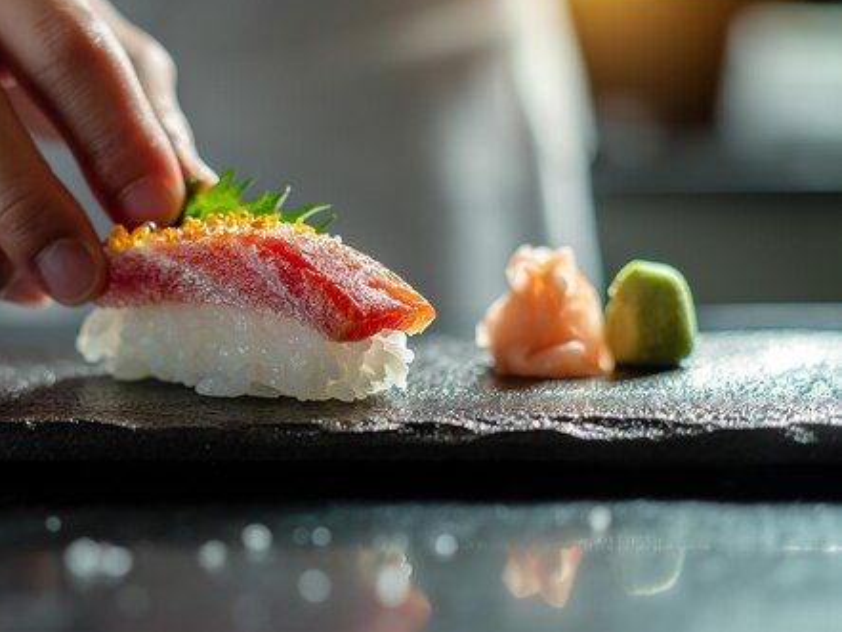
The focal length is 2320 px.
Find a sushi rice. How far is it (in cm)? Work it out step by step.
Location: (239, 354)
Edge pixels: (79, 335), (403, 369)
Apparent size = √((403 - 79)² + (369 - 335)²) = 326 px
Actual size ≈ 6.3 cm
Distance = focal length × actual size / apparent size = 2320 × 6.3 / 326 = 44.8 cm
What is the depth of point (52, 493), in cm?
41.2
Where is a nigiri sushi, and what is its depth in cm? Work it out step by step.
Location: (251, 306)
Edge pixels: (109, 287), (426, 325)
Apparent size = √((426 - 109)² + (325 - 287)²) = 319 px
Actual size ≈ 6.2 cm
Distance = focal length × actual size / apparent size = 2320 × 6.2 / 319 = 45.1 cm
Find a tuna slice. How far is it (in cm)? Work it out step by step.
Location: (264, 273)
Edge pixels: (107, 251), (432, 308)
Apparent size = √((432 - 107)² + (308 - 251)²) = 330 px
Actual size ≈ 6.4 cm
Distance = focal length × actual size / apparent size = 2320 × 6.4 / 330 = 45.0 cm
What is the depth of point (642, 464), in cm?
41.4
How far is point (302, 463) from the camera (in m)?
0.41
